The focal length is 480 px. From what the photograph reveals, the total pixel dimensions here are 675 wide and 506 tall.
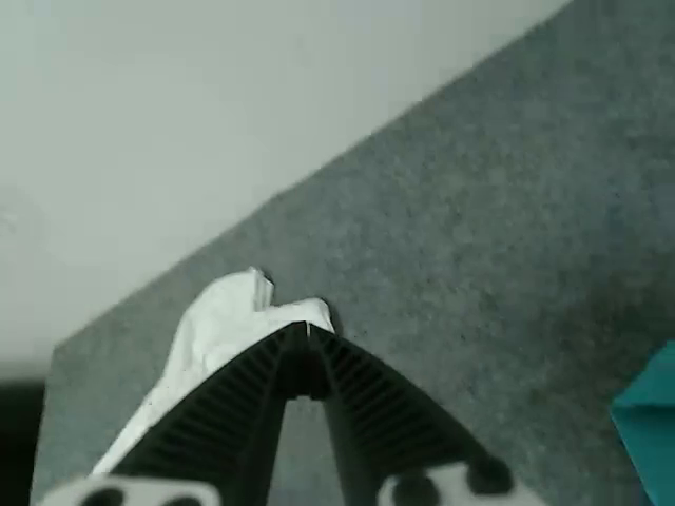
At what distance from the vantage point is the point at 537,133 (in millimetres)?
445

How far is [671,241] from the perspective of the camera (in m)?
0.33

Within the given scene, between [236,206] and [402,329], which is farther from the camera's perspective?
[236,206]

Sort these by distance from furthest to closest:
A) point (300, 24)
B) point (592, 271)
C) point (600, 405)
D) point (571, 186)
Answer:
point (300, 24)
point (571, 186)
point (592, 271)
point (600, 405)

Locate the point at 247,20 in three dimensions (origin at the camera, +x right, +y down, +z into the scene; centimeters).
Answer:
(-8.1, -21.5, 44.0)

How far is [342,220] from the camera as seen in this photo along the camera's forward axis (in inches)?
20.32

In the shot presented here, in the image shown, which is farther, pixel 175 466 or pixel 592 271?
pixel 592 271

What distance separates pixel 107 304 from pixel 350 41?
452 mm

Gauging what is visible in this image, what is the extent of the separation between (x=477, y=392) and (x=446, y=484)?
28.8 centimetres

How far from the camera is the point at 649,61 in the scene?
0.42 m

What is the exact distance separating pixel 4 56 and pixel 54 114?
6.1 centimetres

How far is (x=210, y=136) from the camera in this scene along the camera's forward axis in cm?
50.6

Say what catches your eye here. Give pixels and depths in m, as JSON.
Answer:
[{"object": "white shirt", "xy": [227, 315], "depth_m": 0.491}, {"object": "teal shirt", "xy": [648, 411], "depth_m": 0.283}]

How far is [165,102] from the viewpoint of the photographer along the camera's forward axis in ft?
1.54

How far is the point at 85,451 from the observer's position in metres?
0.52

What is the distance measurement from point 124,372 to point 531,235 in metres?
0.47

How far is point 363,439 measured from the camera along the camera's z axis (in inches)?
3.60

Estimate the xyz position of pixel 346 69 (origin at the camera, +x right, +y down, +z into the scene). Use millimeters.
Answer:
(11, -191, 492)
